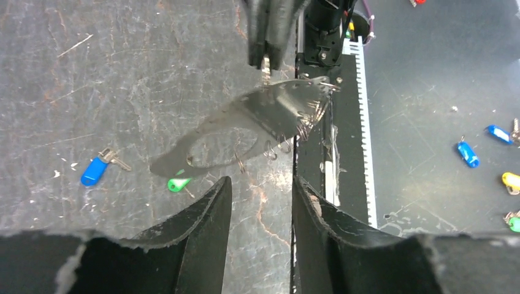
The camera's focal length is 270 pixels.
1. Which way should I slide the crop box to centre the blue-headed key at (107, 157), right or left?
left
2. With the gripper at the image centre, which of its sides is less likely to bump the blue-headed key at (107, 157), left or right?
right
